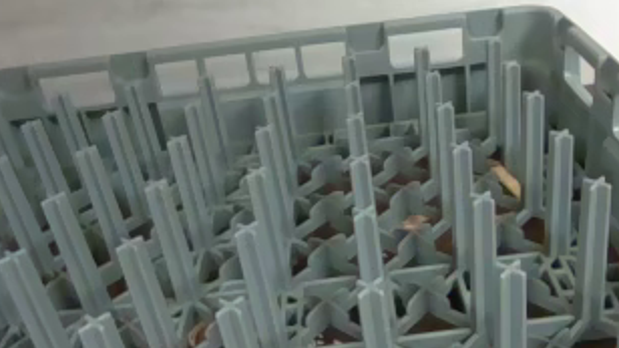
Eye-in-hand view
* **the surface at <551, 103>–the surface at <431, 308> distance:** 8.9 inches
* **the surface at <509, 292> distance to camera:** 9.6 inches
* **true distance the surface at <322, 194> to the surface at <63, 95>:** 9.4 inches
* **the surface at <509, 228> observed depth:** 15.5 inches
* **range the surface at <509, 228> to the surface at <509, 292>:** 6.2 inches
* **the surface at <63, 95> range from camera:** 21.9 inches
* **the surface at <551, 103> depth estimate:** 19.2 inches
